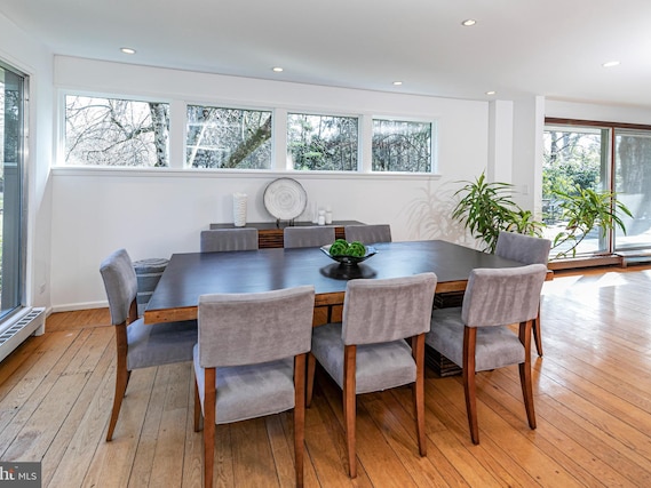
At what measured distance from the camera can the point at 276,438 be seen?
1982 millimetres

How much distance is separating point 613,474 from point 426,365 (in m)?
1.23

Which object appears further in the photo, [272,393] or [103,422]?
[103,422]

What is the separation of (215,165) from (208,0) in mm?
1978

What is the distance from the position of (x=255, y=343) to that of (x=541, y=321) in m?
3.20

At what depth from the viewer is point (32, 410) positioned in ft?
7.21

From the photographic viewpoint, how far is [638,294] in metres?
4.56

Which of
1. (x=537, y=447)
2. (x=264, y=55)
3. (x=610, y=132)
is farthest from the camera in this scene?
(x=610, y=132)

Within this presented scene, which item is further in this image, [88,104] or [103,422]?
[88,104]

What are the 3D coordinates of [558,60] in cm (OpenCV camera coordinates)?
(223, -176, 366)

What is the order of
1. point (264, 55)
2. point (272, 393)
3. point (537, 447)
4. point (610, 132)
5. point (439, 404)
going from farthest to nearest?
point (610, 132)
point (264, 55)
point (439, 404)
point (537, 447)
point (272, 393)

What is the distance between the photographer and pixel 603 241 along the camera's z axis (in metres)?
6.16

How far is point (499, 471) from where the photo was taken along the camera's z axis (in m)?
1.74

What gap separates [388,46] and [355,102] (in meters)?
1.41

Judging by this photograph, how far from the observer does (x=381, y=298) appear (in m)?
1.69

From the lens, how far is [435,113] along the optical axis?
5.11 metres

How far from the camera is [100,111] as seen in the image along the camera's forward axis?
13.0ft

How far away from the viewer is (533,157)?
5158 mm

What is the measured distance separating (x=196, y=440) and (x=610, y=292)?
498 cm

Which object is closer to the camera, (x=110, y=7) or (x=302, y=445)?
(x=302, y=445)

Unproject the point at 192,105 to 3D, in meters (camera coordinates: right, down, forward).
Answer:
(-1.45, -1.51, 4.22)

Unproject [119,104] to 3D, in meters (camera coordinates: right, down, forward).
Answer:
(-2.13, -1.45, 4.01)

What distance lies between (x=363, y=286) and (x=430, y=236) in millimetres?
3839
